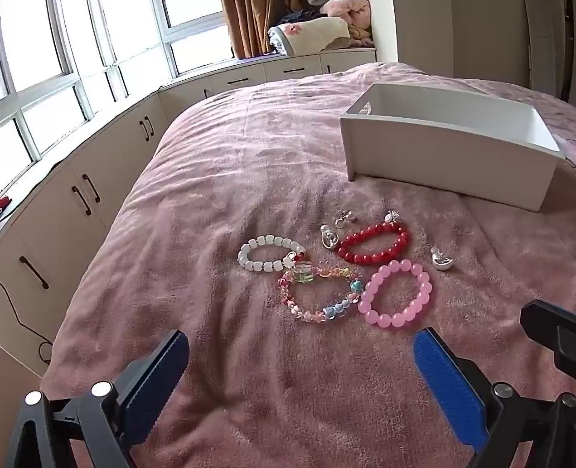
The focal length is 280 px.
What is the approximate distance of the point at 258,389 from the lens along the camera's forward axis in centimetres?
19.4

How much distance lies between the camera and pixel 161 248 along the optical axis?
1.076 ft

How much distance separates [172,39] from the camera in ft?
5.711

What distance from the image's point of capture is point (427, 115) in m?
0.407

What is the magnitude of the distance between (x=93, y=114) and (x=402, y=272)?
7.528 feet

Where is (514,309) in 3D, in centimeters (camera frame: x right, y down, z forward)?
(21.7, 6.8, 19.4)

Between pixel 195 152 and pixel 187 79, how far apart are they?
4.547ft

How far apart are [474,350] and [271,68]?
1794mm

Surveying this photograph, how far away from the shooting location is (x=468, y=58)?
49.19 inches

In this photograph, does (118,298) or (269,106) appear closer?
(118,298)

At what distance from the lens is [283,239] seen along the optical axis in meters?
0.312

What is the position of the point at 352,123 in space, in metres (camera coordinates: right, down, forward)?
(0.081, -0.142, 0.329)

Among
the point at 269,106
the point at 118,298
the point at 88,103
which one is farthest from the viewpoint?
the point at 88,103

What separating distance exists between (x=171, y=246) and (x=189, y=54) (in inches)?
91.05

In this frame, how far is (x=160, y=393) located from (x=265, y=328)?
0.161 meters

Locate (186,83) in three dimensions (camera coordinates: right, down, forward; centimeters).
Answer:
(-66.2, -98.2, 153.1)

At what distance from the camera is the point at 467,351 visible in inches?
7.11

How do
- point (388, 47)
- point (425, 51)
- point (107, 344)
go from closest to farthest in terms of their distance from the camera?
point (107, 344)
point (425, 51)
point (388, 47)

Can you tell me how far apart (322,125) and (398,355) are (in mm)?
451

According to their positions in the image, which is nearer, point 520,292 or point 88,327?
point 520,292

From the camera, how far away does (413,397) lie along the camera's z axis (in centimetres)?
16.6

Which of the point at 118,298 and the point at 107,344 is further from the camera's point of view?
the point at 118,298

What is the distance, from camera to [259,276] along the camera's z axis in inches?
11.04
